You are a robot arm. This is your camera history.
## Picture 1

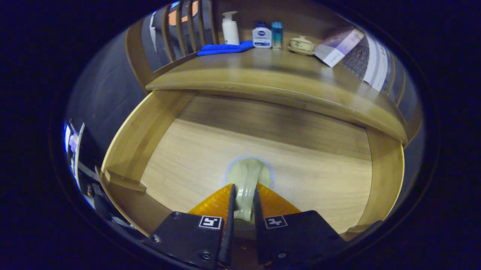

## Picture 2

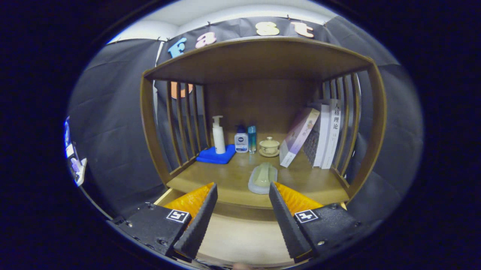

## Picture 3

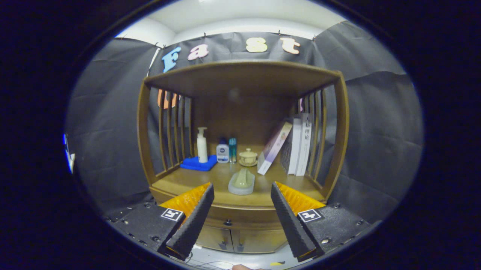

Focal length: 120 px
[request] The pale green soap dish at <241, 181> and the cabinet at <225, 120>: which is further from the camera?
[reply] It's the cabinet.
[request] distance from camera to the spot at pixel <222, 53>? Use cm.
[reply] Looks like 77.8 cm.
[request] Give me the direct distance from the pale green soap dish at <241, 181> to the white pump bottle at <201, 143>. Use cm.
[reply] 29.4 cm
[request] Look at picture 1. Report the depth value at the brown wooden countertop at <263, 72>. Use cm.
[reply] The brown wooden countertop at <263, 72> sits about 14.4 cm away.
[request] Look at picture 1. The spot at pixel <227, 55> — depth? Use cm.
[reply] Its depth is about 21.3 cm.
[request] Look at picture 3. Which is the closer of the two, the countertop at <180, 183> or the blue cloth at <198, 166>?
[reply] The closer one is the countertop.
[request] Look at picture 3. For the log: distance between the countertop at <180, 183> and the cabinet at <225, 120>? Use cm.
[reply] About 38.3 cm apart.
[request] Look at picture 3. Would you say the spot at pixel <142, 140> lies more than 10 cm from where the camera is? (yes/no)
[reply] yes
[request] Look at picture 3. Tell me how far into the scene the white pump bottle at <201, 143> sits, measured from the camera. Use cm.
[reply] 52.9 cm or so.
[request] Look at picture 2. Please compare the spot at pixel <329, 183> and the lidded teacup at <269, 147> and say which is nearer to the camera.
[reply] Should be the spot at pixel <329, 183>.
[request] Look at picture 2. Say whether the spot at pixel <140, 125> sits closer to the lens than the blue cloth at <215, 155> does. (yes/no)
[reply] no
